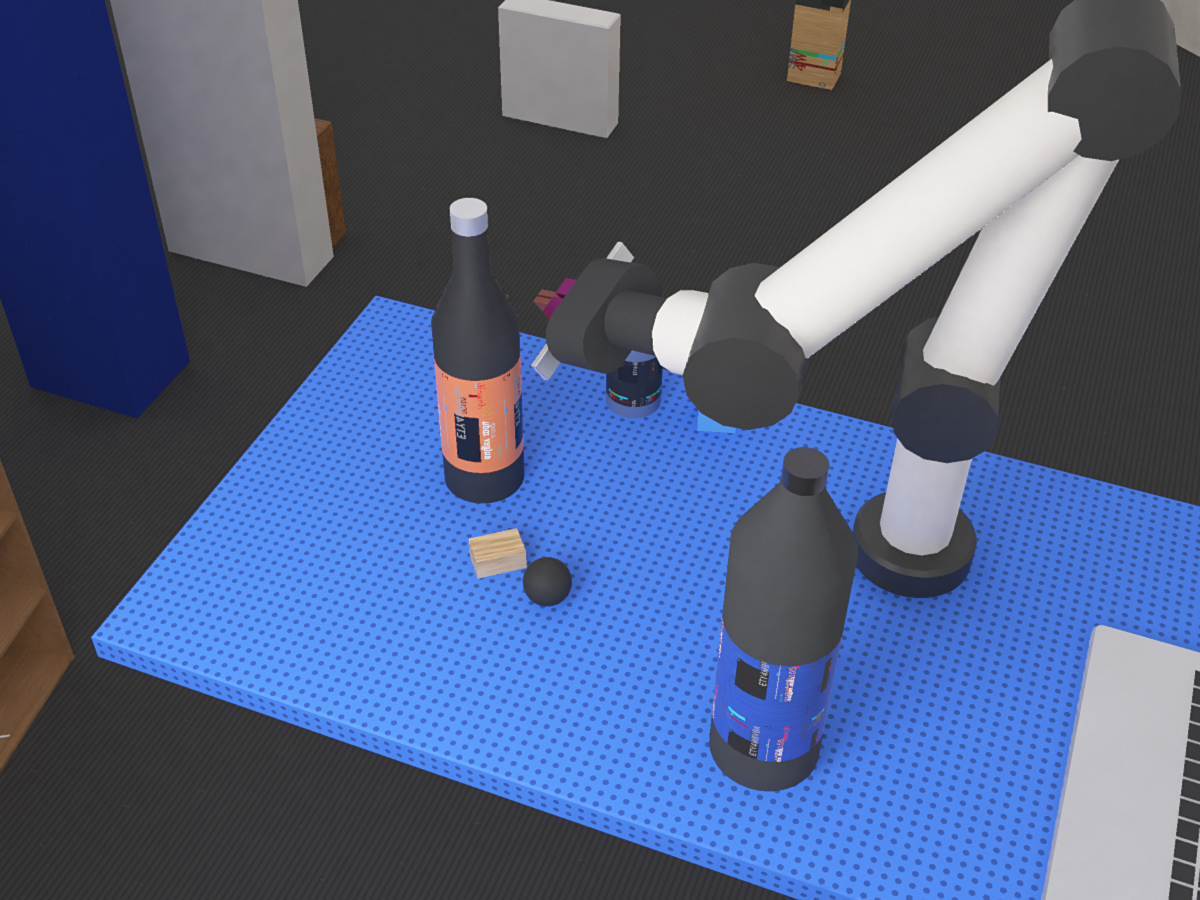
farther one between point 186,40 and the block near 497,553 - point 186,40
deeper of point 514,382 and the bottle near 781,628 - point 514,382
depth of the ball near 547,581 - 1.2 m
point 259,166 farther than point 1090,489 by - 1.5 m
